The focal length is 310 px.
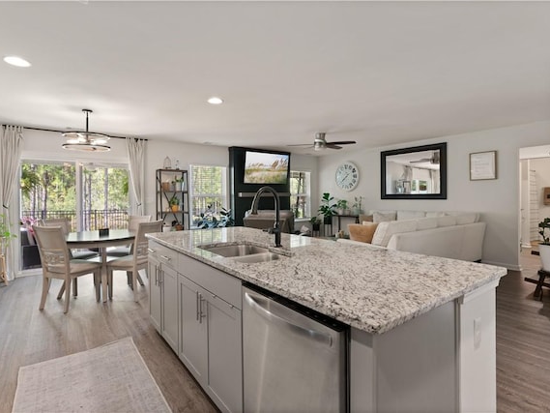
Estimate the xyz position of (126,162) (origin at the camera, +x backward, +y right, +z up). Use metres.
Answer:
(-5.80, -2.81, 0.84)

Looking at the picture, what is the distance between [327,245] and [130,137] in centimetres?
489

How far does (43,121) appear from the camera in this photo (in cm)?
448

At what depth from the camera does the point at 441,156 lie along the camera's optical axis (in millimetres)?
5912

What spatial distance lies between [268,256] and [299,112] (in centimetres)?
267

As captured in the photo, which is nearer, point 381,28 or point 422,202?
point 381,28

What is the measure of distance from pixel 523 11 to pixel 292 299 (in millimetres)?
2283

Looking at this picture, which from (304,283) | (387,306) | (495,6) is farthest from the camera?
(495,6)

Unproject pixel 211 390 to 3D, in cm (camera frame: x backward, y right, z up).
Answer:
(-179, -37, -107)

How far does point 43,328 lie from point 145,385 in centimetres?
160

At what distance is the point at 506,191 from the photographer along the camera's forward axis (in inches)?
201

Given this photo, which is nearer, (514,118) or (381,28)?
(381,28)

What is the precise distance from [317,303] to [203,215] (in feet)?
19.4

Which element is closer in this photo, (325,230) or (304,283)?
(304,283)

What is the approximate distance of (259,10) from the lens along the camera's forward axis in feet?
6.14

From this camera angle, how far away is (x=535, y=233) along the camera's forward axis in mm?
7645

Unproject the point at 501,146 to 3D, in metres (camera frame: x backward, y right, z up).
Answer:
(-5.16, 3.76, 1.00)

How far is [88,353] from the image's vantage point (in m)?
2.45

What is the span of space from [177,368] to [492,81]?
3.84m

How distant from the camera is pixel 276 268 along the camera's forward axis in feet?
5.10

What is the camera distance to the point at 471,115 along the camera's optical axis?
4.36 m

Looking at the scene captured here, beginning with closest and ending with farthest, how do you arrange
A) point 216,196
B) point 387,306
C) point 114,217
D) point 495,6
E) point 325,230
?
point 387,306, point 495,6, point 114,217, point 216,196, point 325,230

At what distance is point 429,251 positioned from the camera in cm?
417
